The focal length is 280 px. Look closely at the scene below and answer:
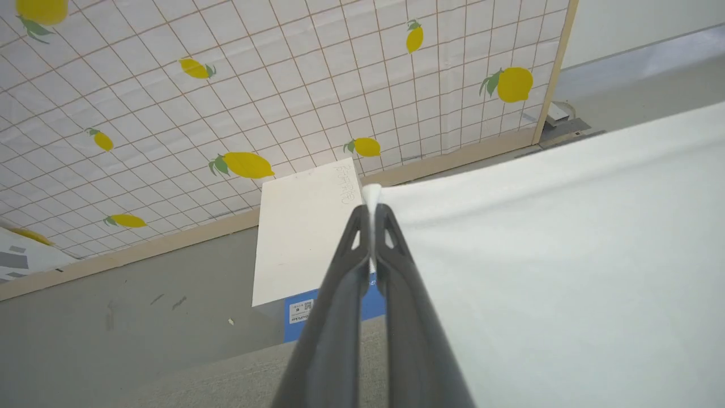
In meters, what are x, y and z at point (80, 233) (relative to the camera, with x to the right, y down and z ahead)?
(-0.703, 0.097, 0.666)

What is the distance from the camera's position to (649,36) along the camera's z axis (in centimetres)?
74.9

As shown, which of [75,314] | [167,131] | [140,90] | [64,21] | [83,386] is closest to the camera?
[64,21]

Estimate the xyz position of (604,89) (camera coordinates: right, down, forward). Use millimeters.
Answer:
(742, -320, 819)

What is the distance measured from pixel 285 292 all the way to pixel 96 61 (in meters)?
0.469

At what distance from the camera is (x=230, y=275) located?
0.702m

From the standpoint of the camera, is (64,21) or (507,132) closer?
(64,21)

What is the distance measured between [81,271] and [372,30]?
1.026 metres

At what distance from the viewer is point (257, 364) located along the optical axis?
231 millimetres

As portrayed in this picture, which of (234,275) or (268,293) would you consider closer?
(268,293)

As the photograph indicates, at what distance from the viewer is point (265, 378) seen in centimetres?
21.1

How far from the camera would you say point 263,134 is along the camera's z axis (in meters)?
0.562

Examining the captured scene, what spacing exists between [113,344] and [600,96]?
1494 millimetres

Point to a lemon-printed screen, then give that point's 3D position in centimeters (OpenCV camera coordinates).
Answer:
(284, 85), at (-13.8, -19.6, 49.8)

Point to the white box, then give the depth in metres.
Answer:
(300, 238), 0.535 metres

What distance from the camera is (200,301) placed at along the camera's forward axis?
26.66 inches

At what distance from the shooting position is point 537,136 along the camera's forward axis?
71.2 cm

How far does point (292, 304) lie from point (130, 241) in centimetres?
56.7

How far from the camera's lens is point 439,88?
0.559 m
